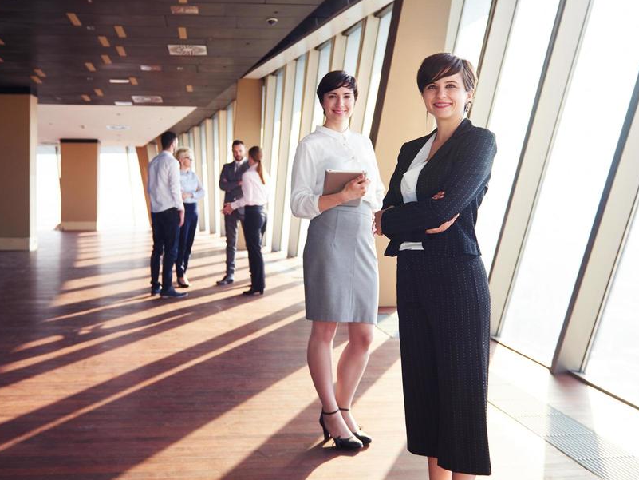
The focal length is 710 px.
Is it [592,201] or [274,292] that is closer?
[592,201]

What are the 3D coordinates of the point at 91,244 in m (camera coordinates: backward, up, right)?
(-15.56, -0.10, -5.03)

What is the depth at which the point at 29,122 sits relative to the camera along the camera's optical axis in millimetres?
14865

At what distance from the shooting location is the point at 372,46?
935 centimetres

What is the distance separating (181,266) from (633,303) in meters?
5.45

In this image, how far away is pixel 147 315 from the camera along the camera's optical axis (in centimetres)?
630

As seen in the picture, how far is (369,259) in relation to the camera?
3.03 m

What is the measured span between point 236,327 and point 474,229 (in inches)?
154

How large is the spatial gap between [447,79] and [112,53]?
10451 millimetres

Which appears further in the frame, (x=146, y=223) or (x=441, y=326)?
(x=146, y=223)

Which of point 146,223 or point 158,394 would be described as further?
point 146,223

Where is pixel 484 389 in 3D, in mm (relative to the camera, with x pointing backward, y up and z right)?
(-2142, -436, 484)

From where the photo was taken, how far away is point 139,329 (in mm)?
5695

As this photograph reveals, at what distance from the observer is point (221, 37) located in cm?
1054

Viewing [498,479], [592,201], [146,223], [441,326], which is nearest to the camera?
[441,326]

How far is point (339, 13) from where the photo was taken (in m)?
9.24

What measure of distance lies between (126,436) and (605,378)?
2.71 m

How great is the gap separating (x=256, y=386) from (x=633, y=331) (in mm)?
2132

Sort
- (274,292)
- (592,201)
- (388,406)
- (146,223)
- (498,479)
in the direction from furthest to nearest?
(146,223) > (274,292) > (592,201) > (388,406) > (498,479)

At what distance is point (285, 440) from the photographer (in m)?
3.26

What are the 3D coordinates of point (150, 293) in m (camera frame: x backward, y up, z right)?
(-7.64, -0.57, -1.82)

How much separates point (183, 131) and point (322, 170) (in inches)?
913

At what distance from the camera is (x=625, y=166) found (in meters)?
4.06
